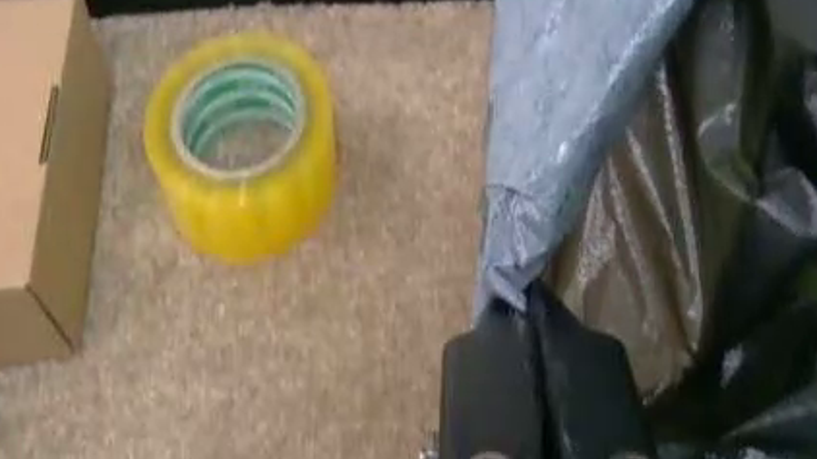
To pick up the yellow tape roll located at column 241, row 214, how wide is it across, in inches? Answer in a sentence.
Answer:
To fit around the yellow tape roll located at column 241, row 214, the fingers should spread 4.6 inches.
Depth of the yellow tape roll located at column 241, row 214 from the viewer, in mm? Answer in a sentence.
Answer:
Measured from the camera, the yellow tape roll located at column 241, row 214 is 393 millimetres away.
